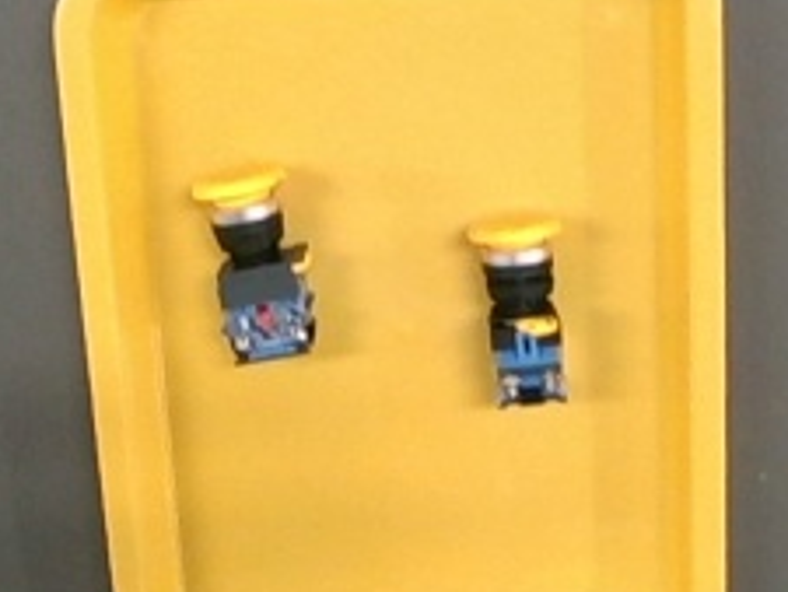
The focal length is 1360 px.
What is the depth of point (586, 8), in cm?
56.2
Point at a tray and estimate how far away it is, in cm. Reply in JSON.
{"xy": [404, 551], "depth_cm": 61.4}
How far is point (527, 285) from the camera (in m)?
0.550
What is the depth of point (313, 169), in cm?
57.8
